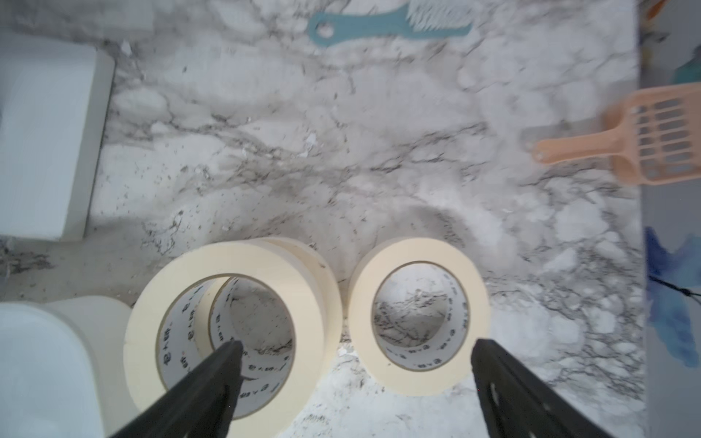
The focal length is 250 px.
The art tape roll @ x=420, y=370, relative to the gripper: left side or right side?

The art tape roll @ x=420, y=370? right.

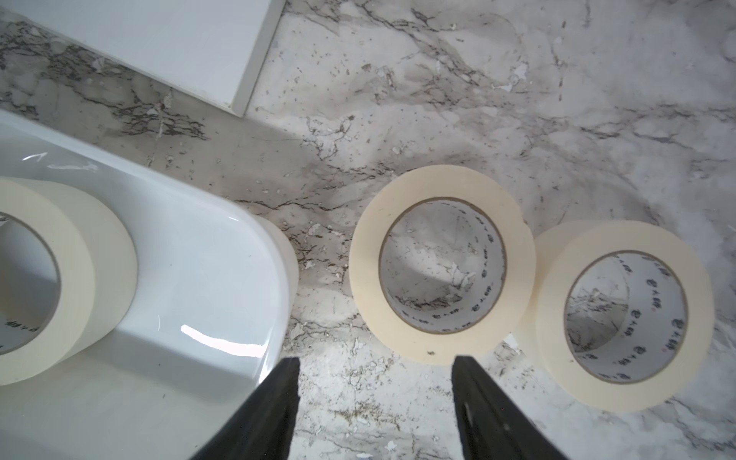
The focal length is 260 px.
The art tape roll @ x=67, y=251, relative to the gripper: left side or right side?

The art tape roll @ x=67, y=251? left.

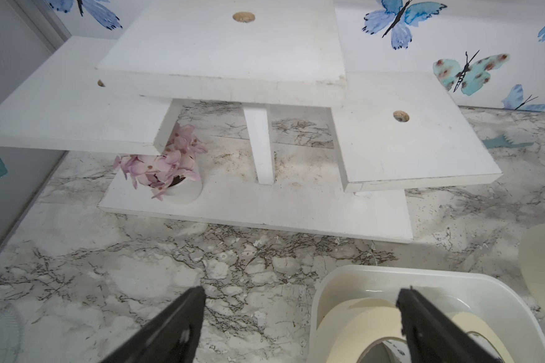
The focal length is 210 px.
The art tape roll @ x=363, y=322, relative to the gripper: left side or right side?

The art tape roll @ x=363, y=322? right.

